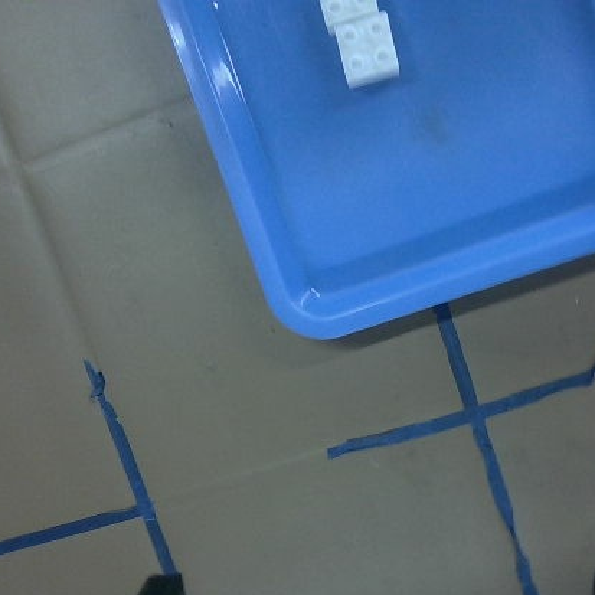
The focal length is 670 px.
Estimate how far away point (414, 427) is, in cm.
44.5
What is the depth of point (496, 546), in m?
0.453
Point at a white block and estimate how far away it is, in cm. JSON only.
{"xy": [366, 39], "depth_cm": 39.2}
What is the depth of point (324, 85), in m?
0.417
